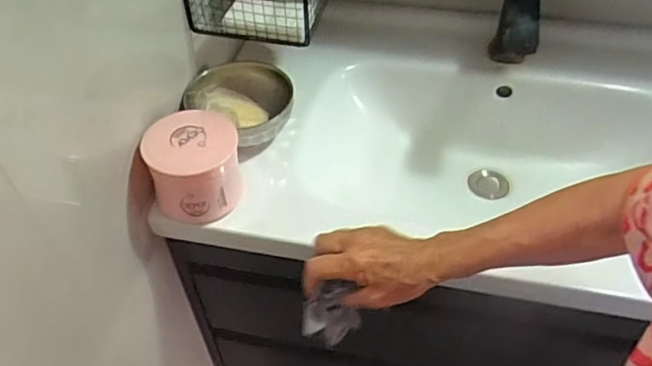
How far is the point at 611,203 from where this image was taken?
1.535 feet

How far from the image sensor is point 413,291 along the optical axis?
0.510 m

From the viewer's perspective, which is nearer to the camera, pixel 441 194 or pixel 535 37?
pixel 535 37

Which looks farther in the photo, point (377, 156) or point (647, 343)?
point (377, 156)

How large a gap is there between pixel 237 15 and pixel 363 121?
256 mm

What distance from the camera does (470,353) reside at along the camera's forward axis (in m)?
0.760

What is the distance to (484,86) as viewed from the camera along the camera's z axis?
0.843 metres

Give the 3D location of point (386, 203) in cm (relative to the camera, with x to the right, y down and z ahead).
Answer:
(8.9, 3.0, 85.0)

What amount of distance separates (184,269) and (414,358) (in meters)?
0.338

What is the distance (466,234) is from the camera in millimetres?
511

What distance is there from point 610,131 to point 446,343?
0.419 m

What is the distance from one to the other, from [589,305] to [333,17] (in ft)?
1.738

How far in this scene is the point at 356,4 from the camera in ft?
2.969

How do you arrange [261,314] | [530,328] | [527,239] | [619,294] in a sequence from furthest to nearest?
[261,314] → [530,328] → [619,294] → [527,239]

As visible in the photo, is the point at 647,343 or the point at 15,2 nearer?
the point at 647,343

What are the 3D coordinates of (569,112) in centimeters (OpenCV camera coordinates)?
(36.6, -10.6, 87.0)

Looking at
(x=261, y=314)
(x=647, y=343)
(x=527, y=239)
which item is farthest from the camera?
(x=261, y=314)

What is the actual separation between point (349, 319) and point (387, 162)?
0.361 metres

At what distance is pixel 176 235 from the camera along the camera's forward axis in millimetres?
670

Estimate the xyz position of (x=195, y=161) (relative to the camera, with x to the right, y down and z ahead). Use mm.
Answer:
(-135, -22, 598)

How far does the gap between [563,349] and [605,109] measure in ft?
1.255

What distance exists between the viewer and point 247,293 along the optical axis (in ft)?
2.545

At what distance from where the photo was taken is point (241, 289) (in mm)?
774
